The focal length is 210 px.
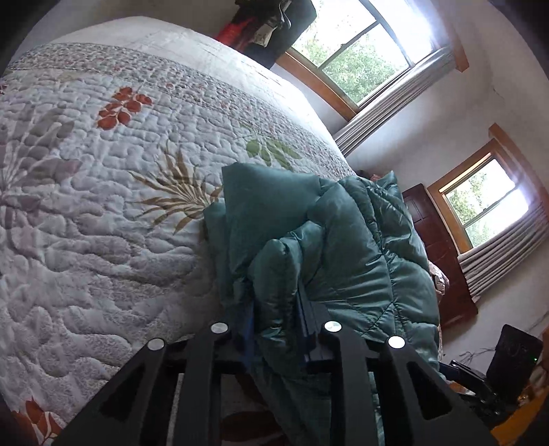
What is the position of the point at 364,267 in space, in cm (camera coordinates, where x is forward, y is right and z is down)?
(12.3, 5.7, 2.1)

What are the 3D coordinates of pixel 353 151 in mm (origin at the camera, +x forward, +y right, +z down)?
(2256, 947, -982)

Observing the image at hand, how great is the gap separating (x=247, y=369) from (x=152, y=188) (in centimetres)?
15.1

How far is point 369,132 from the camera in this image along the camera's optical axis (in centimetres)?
194.3

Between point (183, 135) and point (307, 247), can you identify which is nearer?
point (307, 247)

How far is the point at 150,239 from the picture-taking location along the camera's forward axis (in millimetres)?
131

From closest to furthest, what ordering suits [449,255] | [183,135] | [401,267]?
[401,267] < [183,135] < [449,255]

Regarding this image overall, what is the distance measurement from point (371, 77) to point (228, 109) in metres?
2.226

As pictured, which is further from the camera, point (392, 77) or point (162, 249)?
point (392, 77)

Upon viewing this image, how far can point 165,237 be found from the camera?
14.0 cm

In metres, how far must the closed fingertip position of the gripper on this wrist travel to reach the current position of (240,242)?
0.036

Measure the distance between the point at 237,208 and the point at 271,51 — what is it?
1.561 metres

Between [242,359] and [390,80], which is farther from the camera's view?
[390,80]

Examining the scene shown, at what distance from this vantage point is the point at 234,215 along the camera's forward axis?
0.139 m

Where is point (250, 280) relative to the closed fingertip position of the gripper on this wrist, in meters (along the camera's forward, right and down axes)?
(-0.012, -0.013, -0.008)

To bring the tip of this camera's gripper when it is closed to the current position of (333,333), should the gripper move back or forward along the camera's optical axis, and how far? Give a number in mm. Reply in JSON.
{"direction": "back", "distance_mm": 58}

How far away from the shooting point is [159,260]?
5.05 inches

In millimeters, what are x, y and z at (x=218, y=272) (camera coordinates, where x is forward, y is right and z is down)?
(148, -40, 28)

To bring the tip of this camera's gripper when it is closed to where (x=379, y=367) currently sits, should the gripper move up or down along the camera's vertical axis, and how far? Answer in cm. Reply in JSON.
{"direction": "down", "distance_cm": 1.8}

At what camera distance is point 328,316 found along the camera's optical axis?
8.9 centimetres

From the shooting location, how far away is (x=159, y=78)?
0.745 ft

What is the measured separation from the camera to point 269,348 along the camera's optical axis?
10.2 centimetres

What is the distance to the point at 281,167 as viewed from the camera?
1.009 feet

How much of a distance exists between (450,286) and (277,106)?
8.135 feet

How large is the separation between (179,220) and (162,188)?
34mm

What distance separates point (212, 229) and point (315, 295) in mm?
90

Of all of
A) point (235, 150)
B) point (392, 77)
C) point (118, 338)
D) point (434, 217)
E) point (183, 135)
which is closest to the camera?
point (118, 338)
